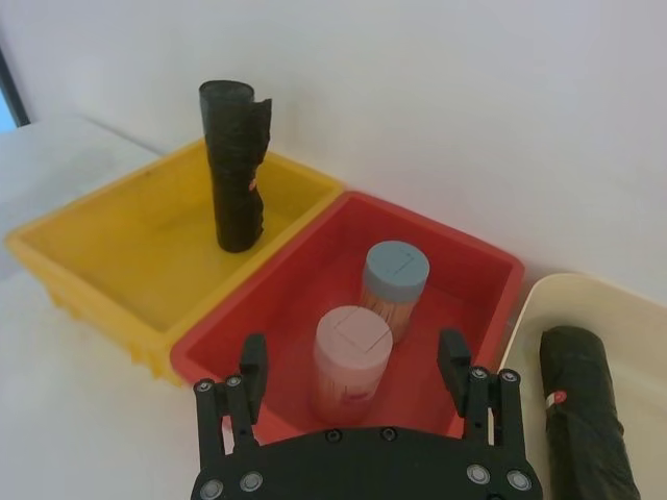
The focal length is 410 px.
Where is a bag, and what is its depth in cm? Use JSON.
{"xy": [585, 417], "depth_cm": 28.8}
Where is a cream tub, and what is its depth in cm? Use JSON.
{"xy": [635, 333], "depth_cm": 33.5}
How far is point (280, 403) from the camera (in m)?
0.310
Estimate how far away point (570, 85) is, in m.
0.282
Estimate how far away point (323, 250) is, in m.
0.389
